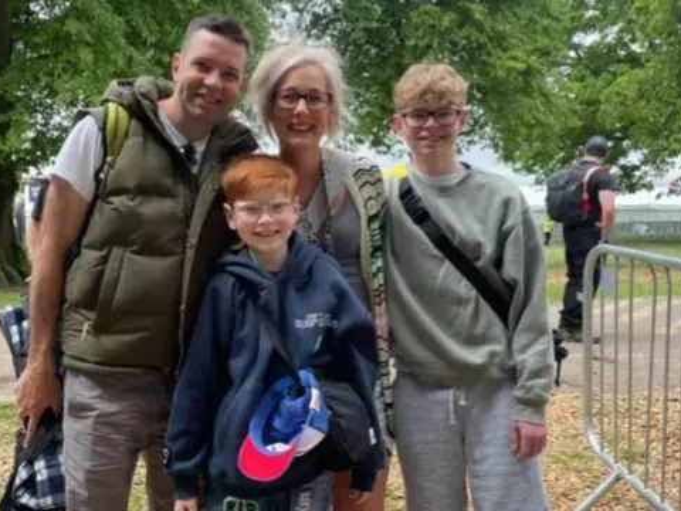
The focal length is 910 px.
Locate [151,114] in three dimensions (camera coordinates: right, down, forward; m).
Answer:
(-0.53, -0.40, 2.56)

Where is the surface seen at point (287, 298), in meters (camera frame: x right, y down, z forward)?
(-0.14, 0.12, 2.44)

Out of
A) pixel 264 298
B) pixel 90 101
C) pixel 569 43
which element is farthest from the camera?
pixel 569 43

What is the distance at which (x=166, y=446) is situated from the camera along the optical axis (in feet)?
7.99

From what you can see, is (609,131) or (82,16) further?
(609,131)

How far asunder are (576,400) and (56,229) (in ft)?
15.9

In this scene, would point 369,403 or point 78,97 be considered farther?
point 78,97

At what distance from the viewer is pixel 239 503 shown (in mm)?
2434

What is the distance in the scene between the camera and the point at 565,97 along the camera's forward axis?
2579 cm

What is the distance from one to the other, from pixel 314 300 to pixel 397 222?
1.48 ft

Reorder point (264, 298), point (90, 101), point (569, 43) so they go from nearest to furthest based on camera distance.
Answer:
point (264, 298) < point (90, 101) < point (569, 43)

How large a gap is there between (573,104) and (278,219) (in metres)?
25.9

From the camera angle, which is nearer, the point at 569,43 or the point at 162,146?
the point at 162,146

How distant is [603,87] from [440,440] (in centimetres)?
2883

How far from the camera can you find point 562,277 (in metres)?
19.0

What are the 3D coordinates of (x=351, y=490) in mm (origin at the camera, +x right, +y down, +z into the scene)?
(31, 685, 2671)

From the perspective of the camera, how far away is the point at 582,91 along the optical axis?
97.8 ft

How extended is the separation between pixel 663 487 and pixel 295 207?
7.52 feet

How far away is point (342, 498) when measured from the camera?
272cm

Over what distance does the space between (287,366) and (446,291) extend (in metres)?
0.59

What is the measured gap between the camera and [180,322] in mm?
2529

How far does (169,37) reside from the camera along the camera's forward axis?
16994mm

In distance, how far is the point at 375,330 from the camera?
2.52m
